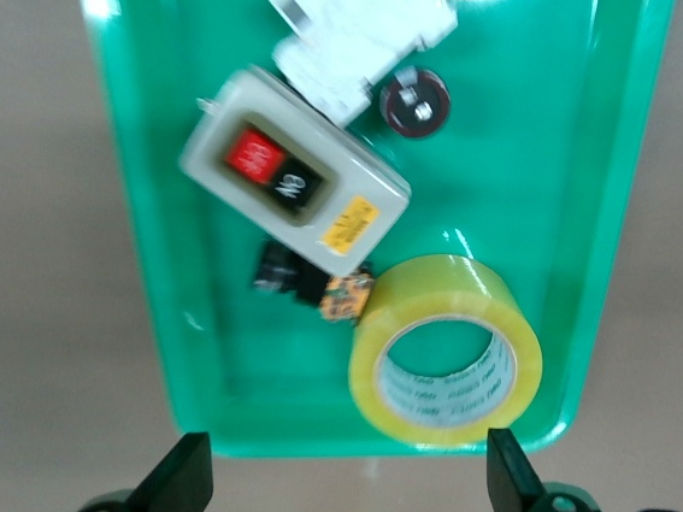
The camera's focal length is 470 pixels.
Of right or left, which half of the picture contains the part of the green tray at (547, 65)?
Right
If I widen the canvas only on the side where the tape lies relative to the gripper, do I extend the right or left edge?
Right
